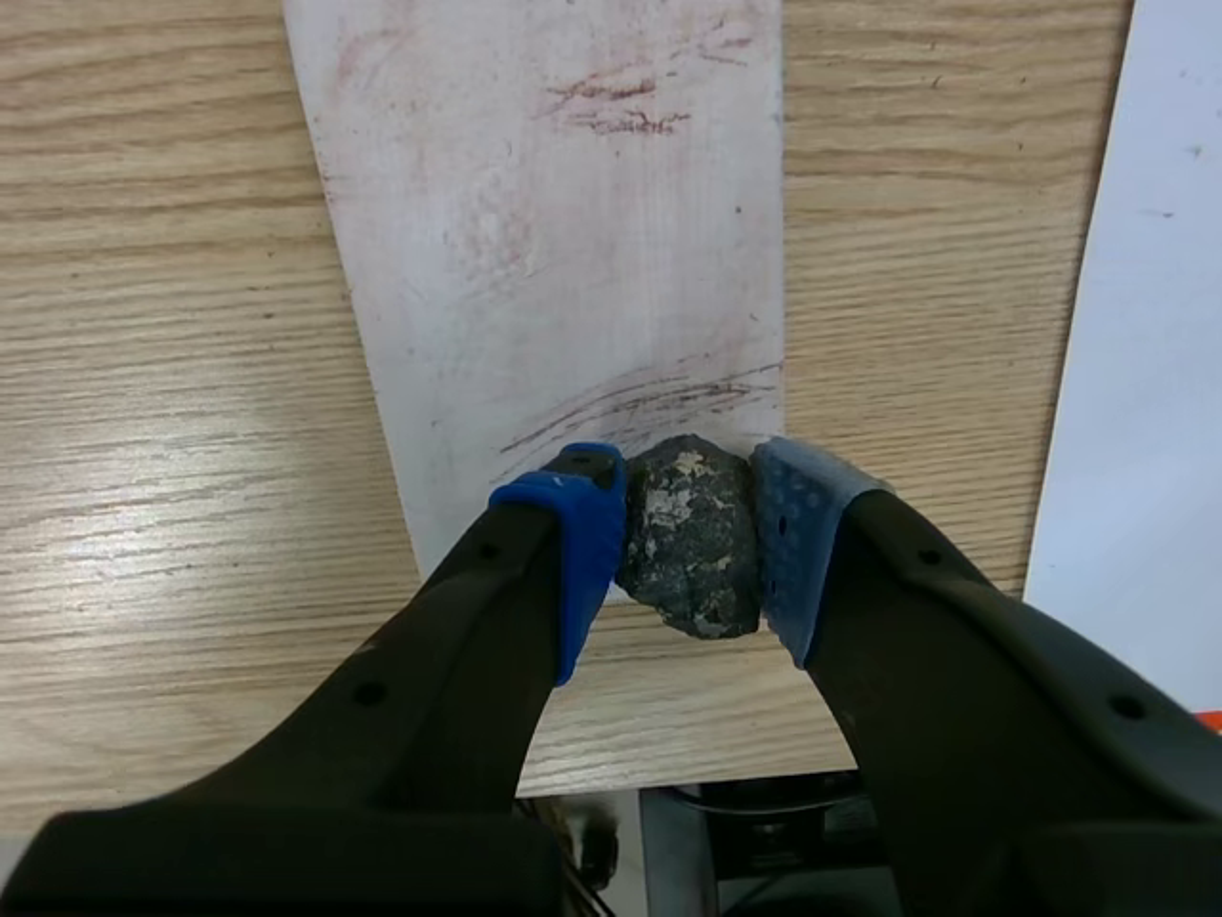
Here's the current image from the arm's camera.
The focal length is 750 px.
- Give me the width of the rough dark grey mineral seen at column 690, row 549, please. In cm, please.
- It's about 2 centimeters across.
